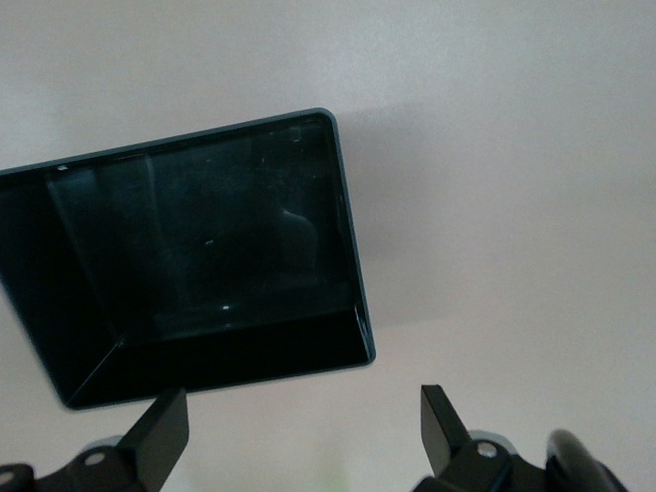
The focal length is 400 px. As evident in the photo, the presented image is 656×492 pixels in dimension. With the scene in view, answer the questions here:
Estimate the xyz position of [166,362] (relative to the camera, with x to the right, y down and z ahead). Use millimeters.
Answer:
(-183, 128, 440)

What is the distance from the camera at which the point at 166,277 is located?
1.507 ft

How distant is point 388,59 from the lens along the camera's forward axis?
1.258 ft

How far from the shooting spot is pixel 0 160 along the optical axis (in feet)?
1.365

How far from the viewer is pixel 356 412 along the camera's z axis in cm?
52.5

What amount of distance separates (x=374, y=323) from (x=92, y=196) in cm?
34.8

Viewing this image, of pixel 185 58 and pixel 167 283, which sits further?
pixel 167 283

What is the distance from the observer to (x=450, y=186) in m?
0.425

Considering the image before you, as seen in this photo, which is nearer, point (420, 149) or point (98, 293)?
point (420, 149)

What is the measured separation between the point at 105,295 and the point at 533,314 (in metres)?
0.513

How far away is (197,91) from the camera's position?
0.393 m

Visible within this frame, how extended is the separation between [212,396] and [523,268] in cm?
41.8

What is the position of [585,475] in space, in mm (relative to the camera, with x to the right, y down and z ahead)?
(59, 53, 91)

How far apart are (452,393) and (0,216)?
0.535 meters

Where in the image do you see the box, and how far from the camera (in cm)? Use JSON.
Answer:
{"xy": [205, 359], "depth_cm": 42.8}

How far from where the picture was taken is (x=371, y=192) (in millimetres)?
428

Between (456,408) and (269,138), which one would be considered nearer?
(269,138)

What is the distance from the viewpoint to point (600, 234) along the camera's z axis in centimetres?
44.3
